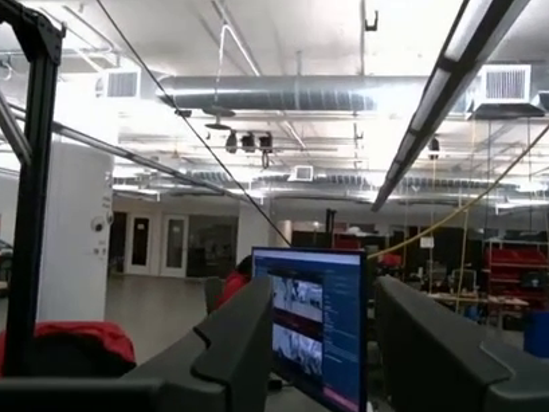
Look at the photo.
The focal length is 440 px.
1. Answer this for the image: pixel (282,38) closer to the camera than pixel (286,254)? Answer yes or no.
no
2. Please tell me the depth of pixel (95,291) as seen from the camera. Roughly is fine.
In camera coordinates, pixel (95,291) has a depth of 4.6m.
3. Looking at this photo, what's the depth of pixel (90,269)? Roughly is fine.
Relative to the camera, pixel (90,269) sits at a depth of 4.7m.
4. Pixel (95,291) to pixel (282,38), how far? Roughly is fine.
Straight-line distance, pixel (95,291) to pixel (282,38): 3.2m.
